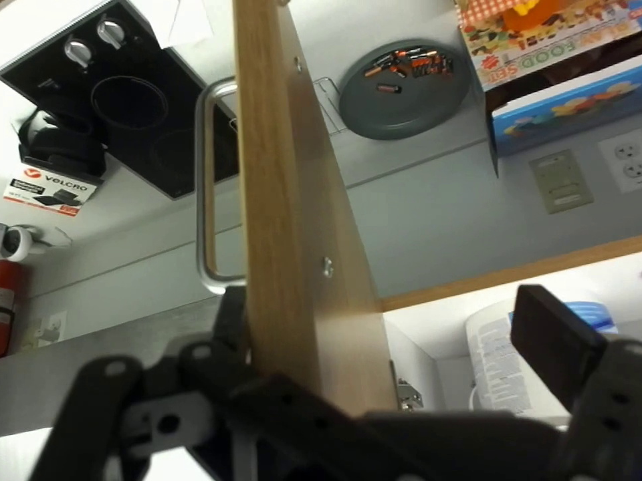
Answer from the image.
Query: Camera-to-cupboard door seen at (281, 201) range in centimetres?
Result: 15.6 cm
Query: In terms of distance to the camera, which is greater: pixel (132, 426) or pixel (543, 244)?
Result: pixel (543, 244)
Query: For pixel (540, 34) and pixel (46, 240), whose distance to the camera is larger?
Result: pixel (46, 240)
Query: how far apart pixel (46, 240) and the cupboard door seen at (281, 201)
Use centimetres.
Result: 140.1 cm
